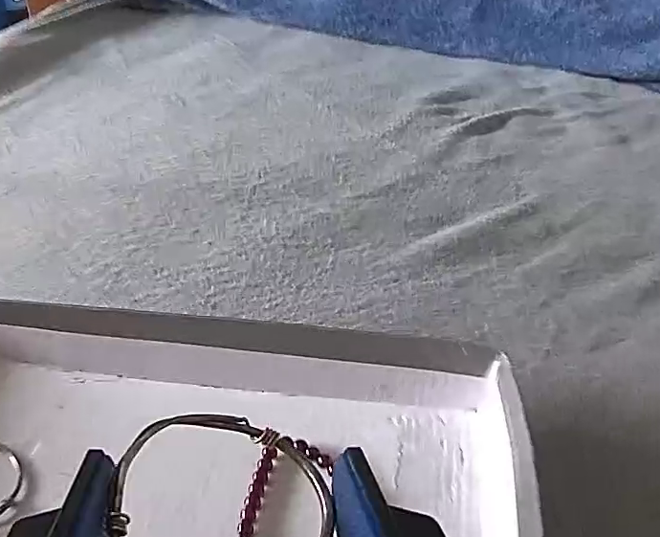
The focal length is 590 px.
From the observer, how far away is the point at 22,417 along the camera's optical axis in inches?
8.87

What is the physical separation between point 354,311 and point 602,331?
0.134m

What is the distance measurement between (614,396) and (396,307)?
11.9 centimetres

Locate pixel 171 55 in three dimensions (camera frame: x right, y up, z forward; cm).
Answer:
(-17.8, 25.6, 64.8)

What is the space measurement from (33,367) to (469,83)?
1.665ft

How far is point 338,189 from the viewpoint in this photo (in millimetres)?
390

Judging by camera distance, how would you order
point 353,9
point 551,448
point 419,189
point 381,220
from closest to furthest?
1. point 551,448
2. point 381,220
3. point 419,189
4. point 353,9

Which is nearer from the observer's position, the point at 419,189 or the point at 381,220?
the point at 381,220

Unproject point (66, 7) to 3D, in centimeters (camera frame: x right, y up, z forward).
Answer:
(-37.7, 40.7, 76.6)

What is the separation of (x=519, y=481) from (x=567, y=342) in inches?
4.94

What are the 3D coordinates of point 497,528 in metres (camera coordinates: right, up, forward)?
(0.060, -0.084, 0.179)

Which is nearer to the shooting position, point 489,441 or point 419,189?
point 489,441

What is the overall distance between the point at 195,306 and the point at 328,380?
0.097m

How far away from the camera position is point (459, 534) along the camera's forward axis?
19.0cm

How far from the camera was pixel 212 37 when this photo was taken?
0.713m

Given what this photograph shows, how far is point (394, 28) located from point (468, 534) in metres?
0.697

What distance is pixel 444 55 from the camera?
74.0cm

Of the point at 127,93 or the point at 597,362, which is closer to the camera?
the point at 597,362

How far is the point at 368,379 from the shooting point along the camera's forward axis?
23.1cm

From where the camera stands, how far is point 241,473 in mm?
210

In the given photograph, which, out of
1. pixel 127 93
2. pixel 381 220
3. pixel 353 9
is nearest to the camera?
pixel 381 220

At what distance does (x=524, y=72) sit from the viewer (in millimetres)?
658

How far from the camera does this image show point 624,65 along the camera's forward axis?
26.22 inches
